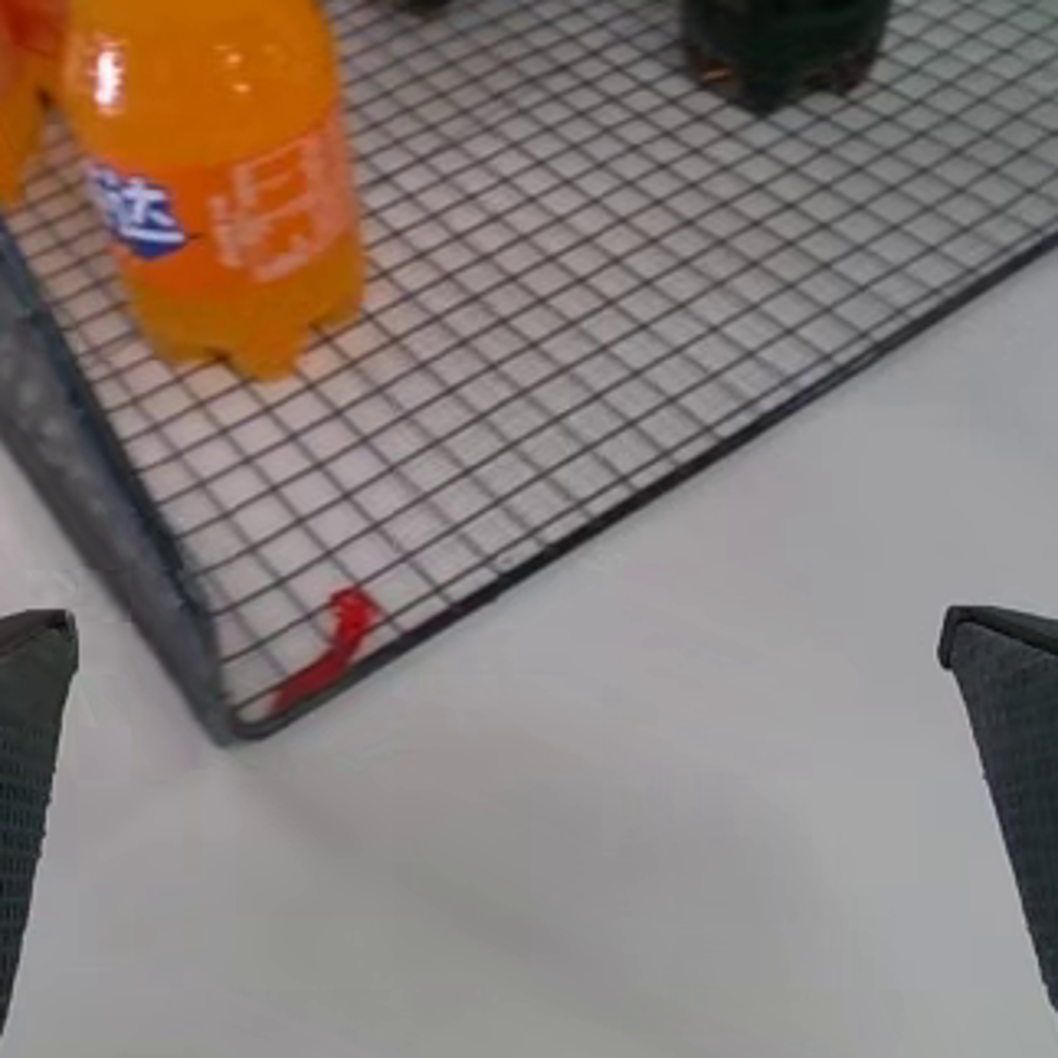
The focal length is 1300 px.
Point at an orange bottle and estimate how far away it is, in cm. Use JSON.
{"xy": [214, 60], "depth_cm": 26.4}
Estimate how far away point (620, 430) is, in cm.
29.8
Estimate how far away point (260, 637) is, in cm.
27.1
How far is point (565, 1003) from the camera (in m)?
0.212
